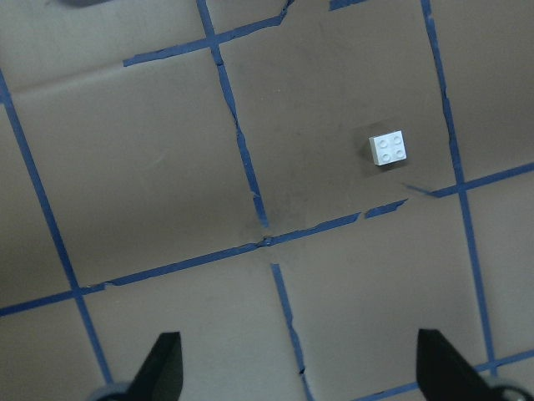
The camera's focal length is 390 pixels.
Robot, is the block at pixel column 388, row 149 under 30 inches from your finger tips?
Yep.
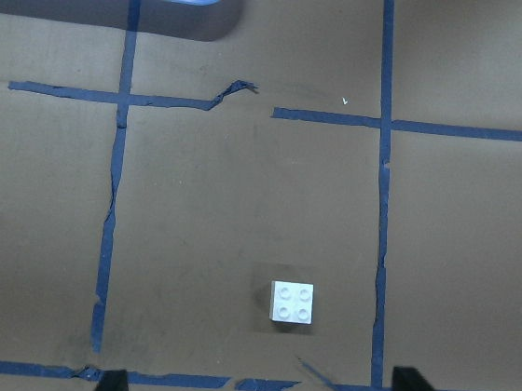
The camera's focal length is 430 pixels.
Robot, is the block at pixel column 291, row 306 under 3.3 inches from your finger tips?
Nope.
